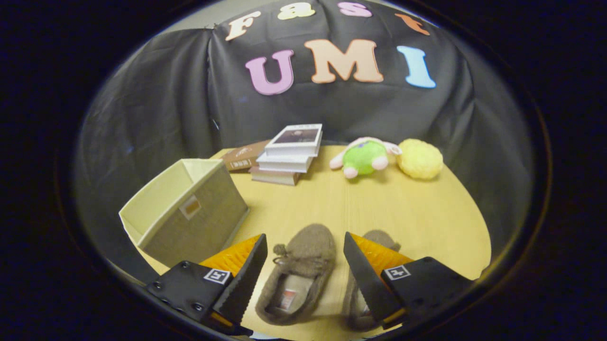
Give the depth of the spot at pixel (229, 245) relative to the camera.
(a) 28.8 centimeters (b) 55.3 centimeters

(a) 28.8 centimeters

Find how much deeper the spot at pixel (308, 127) is than the spot at pixel (253, 157) in this image.
(a) 15.1 centimeters (b) 7.7 centimeters (c) 29.3 centimeters

(a) 15.1 centimeters

For this image, determine the depth of the spot at pixel (384, 184).
(a) 41.9 centimeters (b) 84.4 centimeters (c) 10.3 centimeters (d) 20.8 centimeters

(a) 41.9 centimeters

Say which is more distant from the camera: the spot at pixel (294, 141) or the spot at pixel (236, 197).
(a) the spot at pixel (236, 197) (b) the spot at pixel (294, 141)

(b) the spot at pixel (294, 141)

How far is the spot at pixel (387, 276) from me, looking through this camera?
(a) 14.2 centimeters (b) 9.3 centimeters (c) 6.1 centimeters (d) 4.0 centimeters

(c) 6.1 centimeters

